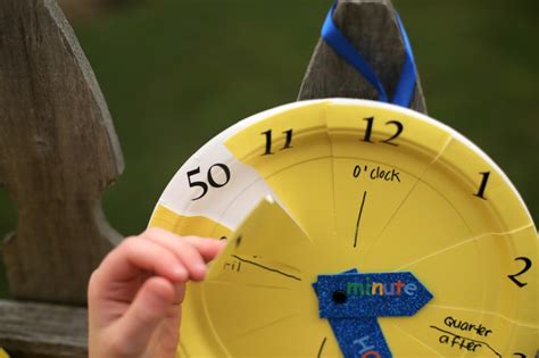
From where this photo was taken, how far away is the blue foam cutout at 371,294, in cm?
That's 63.2 centimetres.
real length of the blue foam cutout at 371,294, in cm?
Around 6.8 centimetres, longest side.
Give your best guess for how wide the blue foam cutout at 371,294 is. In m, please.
0.026 metres wide.
